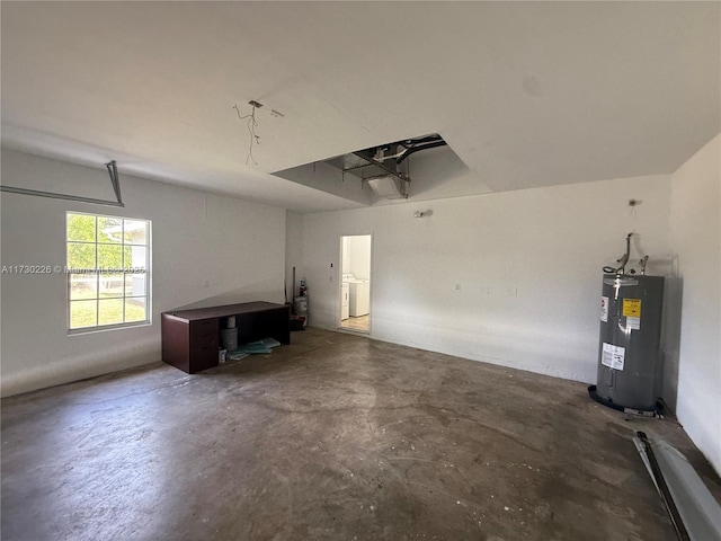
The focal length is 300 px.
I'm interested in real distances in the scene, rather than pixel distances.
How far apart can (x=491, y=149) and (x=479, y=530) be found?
2893 millimetres

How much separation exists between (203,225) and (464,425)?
15.1ft

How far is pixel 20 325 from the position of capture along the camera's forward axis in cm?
319

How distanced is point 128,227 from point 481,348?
5393 mm

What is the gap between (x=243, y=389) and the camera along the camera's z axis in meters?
3.45

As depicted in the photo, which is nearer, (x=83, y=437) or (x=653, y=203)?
(x=83, y=437)

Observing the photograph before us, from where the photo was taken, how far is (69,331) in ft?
11.6

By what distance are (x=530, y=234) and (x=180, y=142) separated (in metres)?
4.34

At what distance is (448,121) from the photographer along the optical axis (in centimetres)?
225

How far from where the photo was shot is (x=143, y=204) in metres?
4.11

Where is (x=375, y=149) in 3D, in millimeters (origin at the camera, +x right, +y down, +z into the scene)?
(220, -1751, 4293)

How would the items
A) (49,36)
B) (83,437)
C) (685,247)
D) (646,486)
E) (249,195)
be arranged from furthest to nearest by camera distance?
(249,195), (685,247), (83,437), (646,486), (49,36)

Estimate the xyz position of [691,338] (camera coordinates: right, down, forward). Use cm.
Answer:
(302, 62, 271)

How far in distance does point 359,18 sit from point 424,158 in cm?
390

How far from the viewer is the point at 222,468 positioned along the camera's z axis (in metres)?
2.14

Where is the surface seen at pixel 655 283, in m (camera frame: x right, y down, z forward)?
(2.95, 0.13, 2.97)

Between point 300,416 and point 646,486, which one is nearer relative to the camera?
point 646,486

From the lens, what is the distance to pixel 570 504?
6.15ft

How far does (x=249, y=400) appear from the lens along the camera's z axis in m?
3.18

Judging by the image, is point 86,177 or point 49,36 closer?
point 49,36

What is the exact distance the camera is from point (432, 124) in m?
2.30

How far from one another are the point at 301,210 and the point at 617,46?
18.0 feet

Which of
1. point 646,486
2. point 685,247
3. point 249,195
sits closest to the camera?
point 646,486
